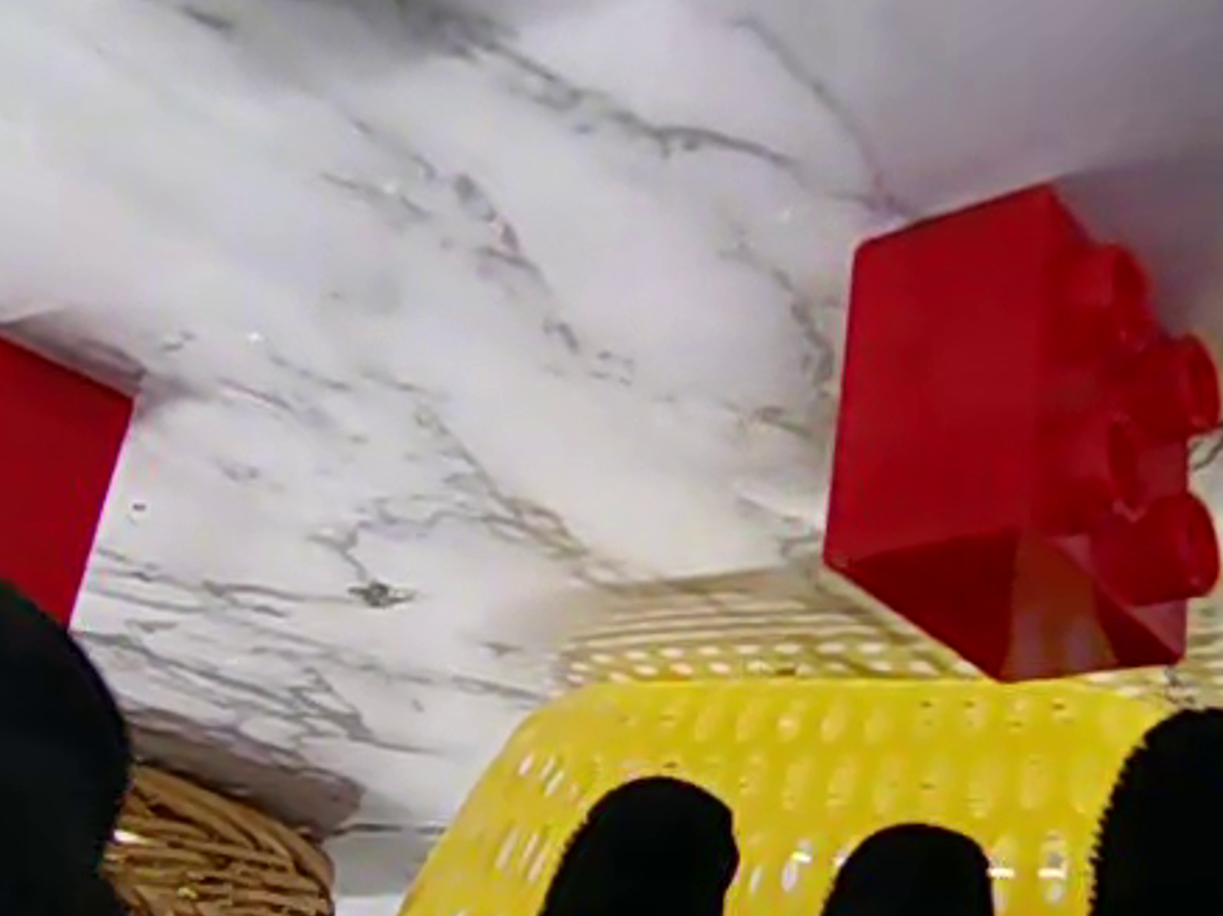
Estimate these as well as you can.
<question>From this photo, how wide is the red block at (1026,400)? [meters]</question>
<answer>0.033m</answer>
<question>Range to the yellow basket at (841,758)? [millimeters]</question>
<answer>219mm</answer>
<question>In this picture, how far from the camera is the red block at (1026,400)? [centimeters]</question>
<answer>12.1cm</answer>
